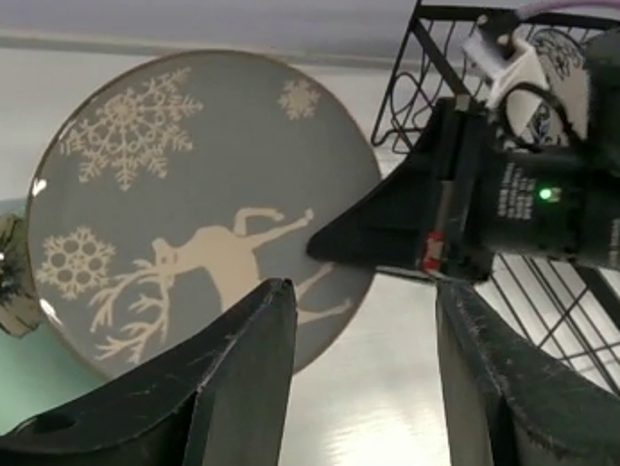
how far r the fingers from the grey plate at pixel (183, 189)
282 millimeters
